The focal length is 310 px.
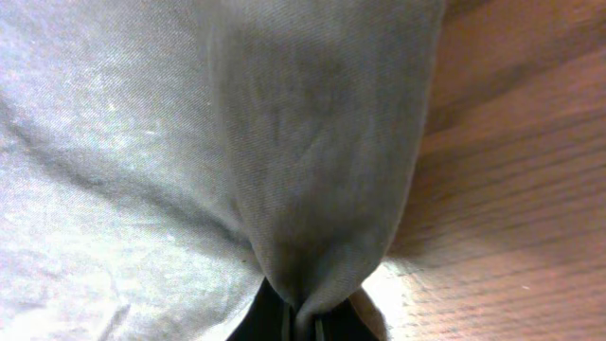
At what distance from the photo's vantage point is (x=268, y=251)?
0.352 ft

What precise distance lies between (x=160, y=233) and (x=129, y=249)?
0.017 meters

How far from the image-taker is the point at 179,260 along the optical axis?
0.393ft

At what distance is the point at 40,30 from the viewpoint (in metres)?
0.106

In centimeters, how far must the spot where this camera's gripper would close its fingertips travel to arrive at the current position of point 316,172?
3.5

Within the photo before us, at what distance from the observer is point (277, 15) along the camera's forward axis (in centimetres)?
8.9

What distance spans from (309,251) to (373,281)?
24mm

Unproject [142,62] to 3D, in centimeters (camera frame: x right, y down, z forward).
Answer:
(-5.4, -3.7, 10.5)

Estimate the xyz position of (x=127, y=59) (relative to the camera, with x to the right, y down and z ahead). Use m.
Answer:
(-0.060, -0.038, 0.106)

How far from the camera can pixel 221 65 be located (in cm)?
9.8

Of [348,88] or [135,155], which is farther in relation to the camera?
[135,155]

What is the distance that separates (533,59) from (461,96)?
19 mm

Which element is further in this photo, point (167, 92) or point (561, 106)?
point (167, 92)

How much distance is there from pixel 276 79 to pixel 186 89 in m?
0.033

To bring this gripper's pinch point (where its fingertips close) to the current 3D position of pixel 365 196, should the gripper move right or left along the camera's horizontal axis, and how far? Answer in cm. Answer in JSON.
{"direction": "right", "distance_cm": 2.1}

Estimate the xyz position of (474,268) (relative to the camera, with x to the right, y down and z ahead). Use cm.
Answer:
(5.6, 3.2, 9.7)

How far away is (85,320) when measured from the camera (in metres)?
0.136

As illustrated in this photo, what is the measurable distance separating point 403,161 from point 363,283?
45 mm

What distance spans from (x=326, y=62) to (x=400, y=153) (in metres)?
0.036

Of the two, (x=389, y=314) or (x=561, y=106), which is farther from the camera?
(x=389, y=314)

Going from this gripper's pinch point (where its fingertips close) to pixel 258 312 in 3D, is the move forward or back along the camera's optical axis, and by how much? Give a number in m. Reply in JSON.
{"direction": "back", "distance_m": 0.030}

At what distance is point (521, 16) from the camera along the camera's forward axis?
3.11 inches

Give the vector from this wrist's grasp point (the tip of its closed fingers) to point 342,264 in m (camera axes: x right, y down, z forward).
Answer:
(0.014, -0.003, 0.006)

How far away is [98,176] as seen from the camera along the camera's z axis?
0.119 metres

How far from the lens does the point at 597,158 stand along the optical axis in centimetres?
8.3
